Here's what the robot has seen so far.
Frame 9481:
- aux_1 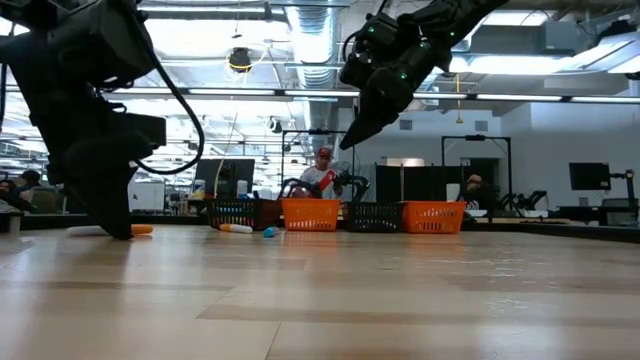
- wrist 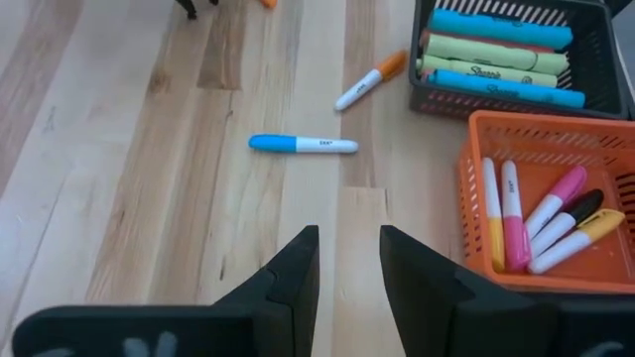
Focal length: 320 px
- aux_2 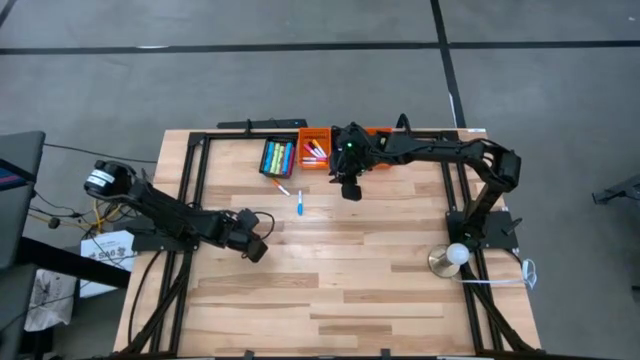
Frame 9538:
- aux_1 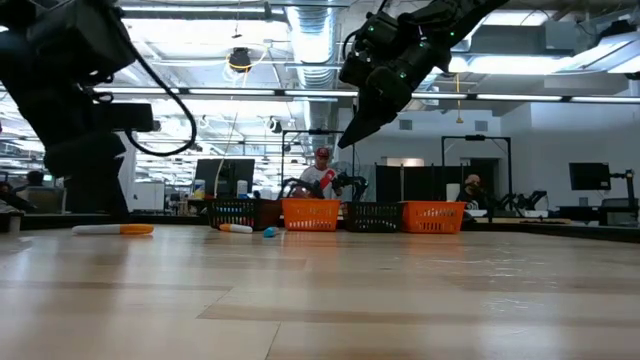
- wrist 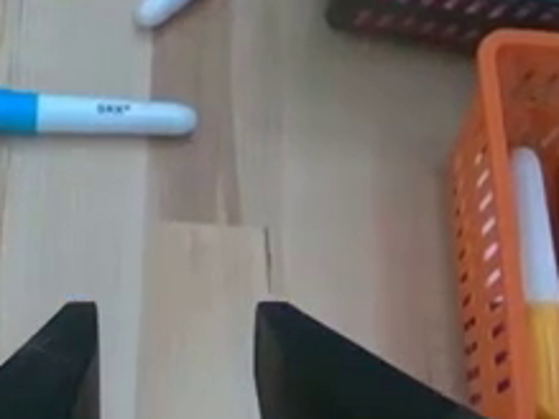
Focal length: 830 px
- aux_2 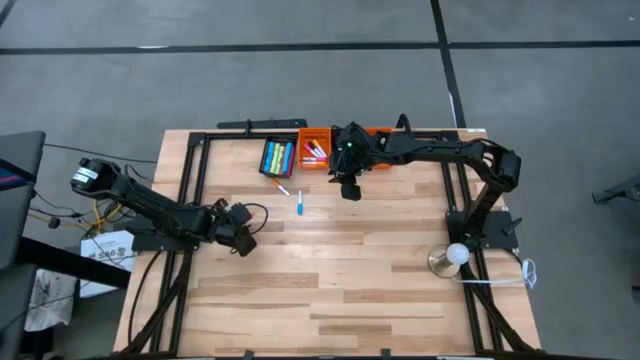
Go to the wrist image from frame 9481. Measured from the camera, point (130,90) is 28.4 centimeters away.
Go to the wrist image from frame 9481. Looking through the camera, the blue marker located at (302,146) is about 25.9 centimeters away.
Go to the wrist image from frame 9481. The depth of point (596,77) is 25.0 centimeters.
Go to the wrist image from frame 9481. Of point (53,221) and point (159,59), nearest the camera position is point (53,221).
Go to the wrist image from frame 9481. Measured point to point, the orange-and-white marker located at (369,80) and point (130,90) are 21.1 centimeters apart.
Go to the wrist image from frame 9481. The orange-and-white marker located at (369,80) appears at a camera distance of 28.1 centimeters.
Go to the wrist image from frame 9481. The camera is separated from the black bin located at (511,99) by 23.4 centimeters.
